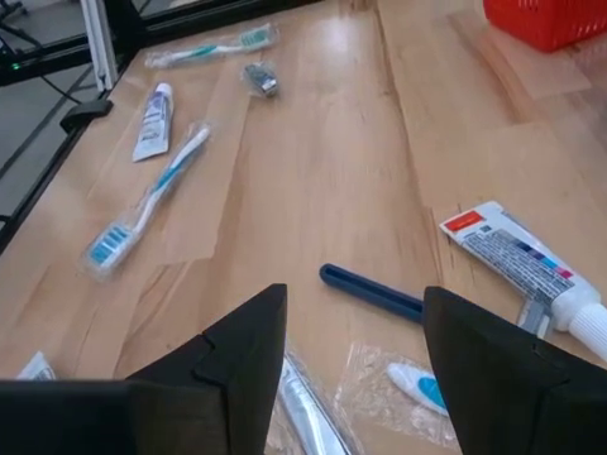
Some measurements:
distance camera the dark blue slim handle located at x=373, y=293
around 8.4 in

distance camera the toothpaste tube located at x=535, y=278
around 7.1 in

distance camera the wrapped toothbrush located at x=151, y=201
around 12.7 in

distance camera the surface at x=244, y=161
around 13.2 in

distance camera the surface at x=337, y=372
around 7.7 in

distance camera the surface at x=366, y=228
around 10.0 in

